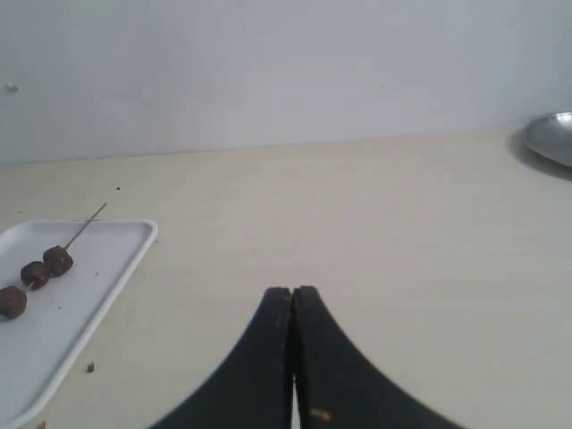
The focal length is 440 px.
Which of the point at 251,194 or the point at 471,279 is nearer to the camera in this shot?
the point at 471,279

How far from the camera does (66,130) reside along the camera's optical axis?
69.4 centimetres

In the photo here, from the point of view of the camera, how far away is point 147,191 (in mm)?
594

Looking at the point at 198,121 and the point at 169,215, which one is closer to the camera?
the point at 169,215

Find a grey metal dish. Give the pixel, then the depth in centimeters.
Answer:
(552,137), 61.8 centimeters

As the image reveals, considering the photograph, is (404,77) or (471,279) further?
(404,77)

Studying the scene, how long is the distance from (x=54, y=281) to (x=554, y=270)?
0.473 metres

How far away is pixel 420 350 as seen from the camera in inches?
13.23

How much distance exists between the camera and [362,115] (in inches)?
25.78

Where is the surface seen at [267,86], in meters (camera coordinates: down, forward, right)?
(-0.159, 0.633, -0.024)

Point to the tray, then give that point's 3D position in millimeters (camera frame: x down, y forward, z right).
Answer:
[107, 286], at (87, 430, -171)

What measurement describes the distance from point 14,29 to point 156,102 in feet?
0.674

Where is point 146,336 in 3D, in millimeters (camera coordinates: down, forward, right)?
(117, 371, -116)

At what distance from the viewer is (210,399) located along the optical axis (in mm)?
69

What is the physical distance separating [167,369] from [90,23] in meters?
0.476

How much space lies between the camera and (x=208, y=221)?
0.518m

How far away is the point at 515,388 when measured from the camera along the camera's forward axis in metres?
0.304

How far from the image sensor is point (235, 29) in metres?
0.589

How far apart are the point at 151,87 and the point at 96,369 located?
0.421 m
